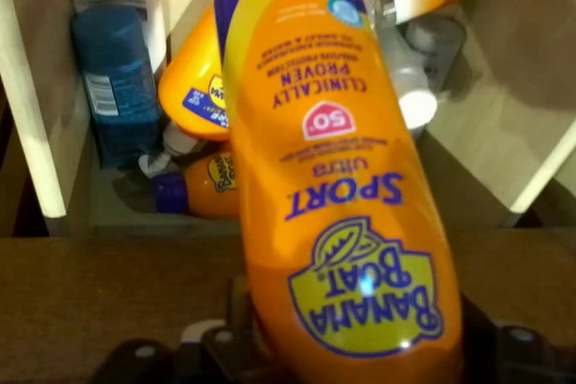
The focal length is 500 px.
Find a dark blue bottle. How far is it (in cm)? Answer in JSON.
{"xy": [120, 80], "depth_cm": 34.0}
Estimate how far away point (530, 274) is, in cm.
28.1
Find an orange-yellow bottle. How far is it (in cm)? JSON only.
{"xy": [192, 85], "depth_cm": 35.1}
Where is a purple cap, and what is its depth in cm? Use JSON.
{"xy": [171, 193], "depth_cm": 38.8}
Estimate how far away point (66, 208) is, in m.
0.282
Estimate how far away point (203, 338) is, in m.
0.123
